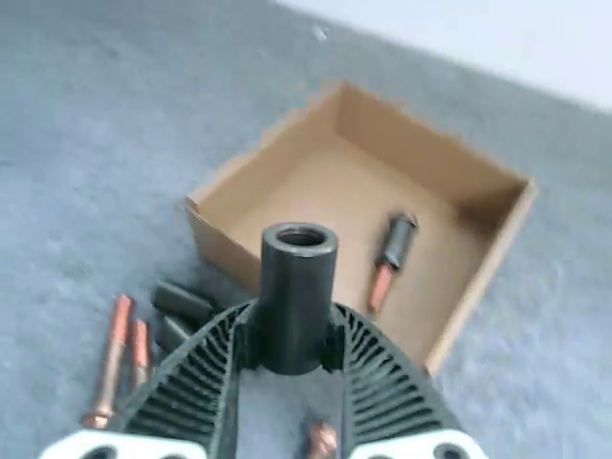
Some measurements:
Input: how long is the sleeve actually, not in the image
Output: 4.1cm.
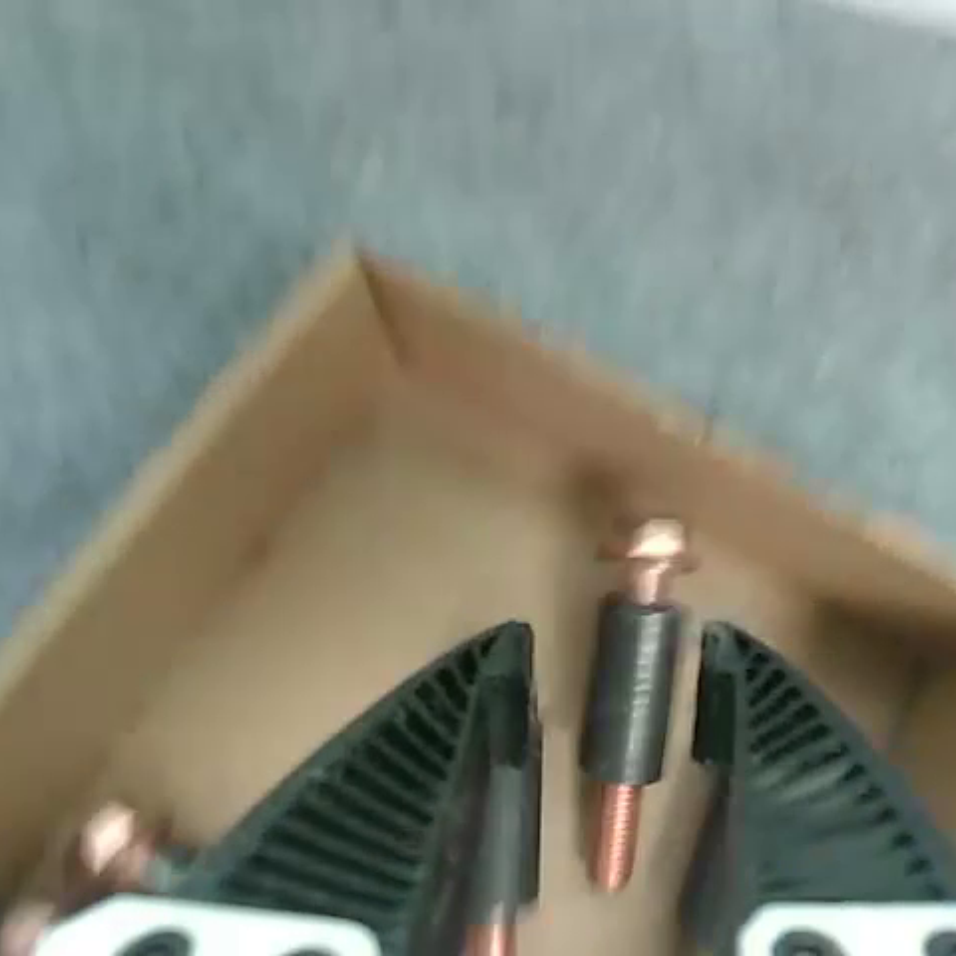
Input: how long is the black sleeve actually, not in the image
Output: 3.5cm.
